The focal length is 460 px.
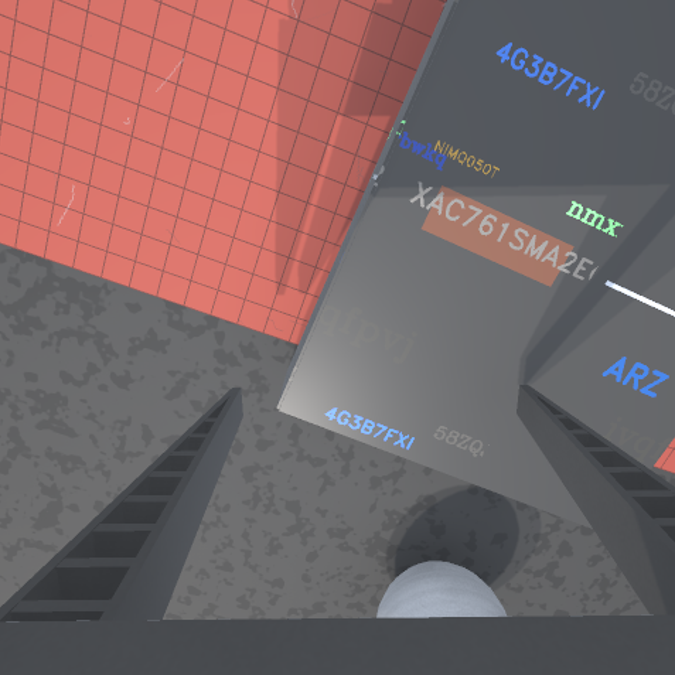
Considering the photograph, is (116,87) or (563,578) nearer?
(116,87)

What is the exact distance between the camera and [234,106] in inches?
6.06

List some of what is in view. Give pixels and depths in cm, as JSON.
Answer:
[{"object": "book", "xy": [548, 208], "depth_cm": 13.4}]

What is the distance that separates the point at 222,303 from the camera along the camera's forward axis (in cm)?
17.9

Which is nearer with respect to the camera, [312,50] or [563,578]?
[312,50]

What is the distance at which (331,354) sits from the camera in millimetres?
151

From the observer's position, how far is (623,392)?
0.507 ft

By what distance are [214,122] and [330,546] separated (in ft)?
0.61

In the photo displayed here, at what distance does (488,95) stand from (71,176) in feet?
0.46

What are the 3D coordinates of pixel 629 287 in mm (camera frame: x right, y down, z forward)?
(91, -16, 142)

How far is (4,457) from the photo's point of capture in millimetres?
206

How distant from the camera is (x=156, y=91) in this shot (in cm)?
15.3

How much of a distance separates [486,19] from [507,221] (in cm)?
5.4

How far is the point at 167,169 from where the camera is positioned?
0.529 ft

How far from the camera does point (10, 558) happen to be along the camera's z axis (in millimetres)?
225

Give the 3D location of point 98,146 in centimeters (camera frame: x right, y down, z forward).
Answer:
(-8.3, -6.6, 15.9)

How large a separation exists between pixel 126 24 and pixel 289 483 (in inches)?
7.18

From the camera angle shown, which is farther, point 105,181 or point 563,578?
point 563,578
